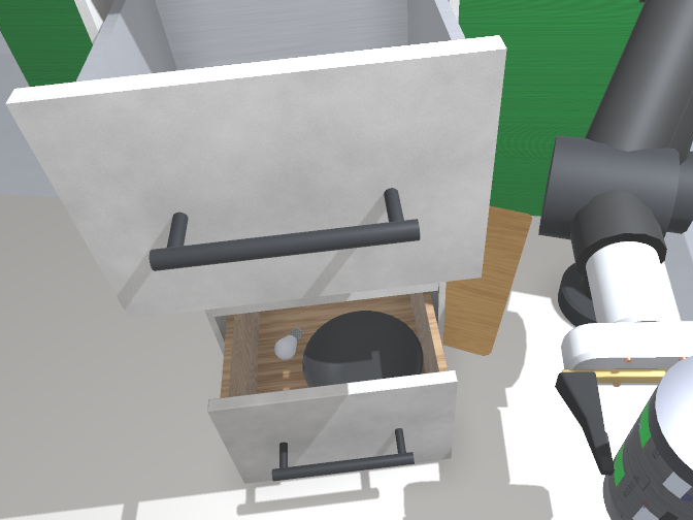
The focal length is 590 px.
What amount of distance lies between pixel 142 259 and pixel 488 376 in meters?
0.486

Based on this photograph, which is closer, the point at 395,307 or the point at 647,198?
the point at 647,198

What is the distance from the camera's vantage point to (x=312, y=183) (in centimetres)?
30.8

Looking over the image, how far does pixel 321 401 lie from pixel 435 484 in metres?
0.187

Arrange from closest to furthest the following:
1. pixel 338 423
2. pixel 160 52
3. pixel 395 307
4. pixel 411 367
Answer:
pixel 160 52
pixel 338 423
pixel 411 367
pixel 395 307

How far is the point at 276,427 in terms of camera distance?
0.555 metres

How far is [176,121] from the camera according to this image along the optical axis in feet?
0.907

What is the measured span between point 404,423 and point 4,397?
0.515 m

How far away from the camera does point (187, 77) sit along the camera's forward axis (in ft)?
0.870

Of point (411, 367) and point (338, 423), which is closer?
point (338, 423)

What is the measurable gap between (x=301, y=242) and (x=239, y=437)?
1.095ft

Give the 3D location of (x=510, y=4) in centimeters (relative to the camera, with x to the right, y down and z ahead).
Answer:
(27.9, -43.2, 99.5)

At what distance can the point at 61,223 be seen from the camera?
976 millimetres

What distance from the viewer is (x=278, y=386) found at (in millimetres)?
713

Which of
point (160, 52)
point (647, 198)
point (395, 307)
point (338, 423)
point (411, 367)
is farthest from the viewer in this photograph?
point (395, 307)

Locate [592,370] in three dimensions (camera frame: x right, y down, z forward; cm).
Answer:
(16.7, 7.5, 39.7)

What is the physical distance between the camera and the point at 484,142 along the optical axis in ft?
0.975

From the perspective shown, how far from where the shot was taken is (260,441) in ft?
1.873

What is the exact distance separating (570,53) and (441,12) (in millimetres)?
794

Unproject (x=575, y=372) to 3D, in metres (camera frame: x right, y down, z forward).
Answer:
(0.153, 0.075, 0.389)

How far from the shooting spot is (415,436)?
0.590m

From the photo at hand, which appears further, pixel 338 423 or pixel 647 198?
pixel 338 423

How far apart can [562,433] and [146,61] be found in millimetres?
553
